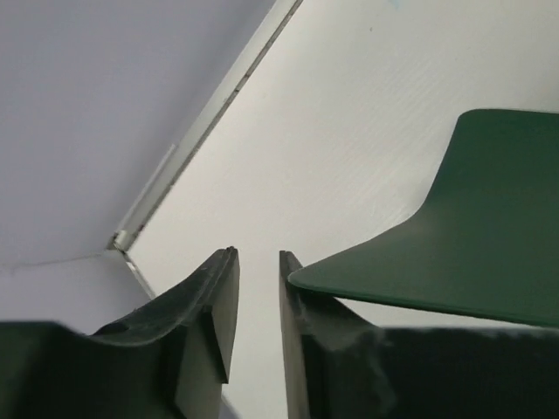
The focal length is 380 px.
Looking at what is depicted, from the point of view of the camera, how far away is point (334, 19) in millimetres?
369

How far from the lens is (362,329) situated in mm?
75

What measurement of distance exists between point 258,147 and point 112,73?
16.3 centimetres

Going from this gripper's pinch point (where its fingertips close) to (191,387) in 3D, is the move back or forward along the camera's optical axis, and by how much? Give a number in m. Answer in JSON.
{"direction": "back", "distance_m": 0.069}

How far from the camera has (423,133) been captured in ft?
1.11

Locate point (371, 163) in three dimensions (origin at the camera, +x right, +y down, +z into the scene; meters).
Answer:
(0.087, -0.043, 0.363)

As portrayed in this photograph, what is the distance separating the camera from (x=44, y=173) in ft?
1.24

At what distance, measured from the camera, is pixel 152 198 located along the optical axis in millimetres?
512

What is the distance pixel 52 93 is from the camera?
0.32 metres

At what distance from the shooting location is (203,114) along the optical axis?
46.1 cm

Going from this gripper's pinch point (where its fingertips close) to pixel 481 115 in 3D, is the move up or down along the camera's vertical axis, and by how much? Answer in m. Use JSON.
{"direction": "up", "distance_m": 0.095}

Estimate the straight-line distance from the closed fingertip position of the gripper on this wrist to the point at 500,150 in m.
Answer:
0.23

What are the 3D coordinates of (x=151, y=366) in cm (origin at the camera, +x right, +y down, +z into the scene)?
(-1.8, 2.2, 5.3)

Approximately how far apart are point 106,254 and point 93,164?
20.3 centimetres

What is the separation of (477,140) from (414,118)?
57 mm

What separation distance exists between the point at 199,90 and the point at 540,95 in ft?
1.10

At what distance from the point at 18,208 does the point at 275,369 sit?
1.088 feet

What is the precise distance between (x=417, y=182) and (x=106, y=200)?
0.37 meters

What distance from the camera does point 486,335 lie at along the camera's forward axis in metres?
0.03

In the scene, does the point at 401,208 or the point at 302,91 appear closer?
the point at 401,208

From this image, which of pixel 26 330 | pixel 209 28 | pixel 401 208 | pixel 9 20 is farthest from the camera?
pixel 209 28

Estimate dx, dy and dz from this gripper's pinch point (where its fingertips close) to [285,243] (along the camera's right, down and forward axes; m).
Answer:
(0.015, 0.019, 0.266)

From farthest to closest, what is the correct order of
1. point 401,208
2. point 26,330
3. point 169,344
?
1. point 401,208
2. point 169,344
3. point 26,330

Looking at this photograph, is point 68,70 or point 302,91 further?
point 302,91

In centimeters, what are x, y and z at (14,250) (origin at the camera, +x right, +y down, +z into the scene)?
(-31.2, 4.8, 43.2)

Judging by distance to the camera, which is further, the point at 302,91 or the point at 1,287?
the point at 1,287

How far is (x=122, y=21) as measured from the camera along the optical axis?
1.031 feet
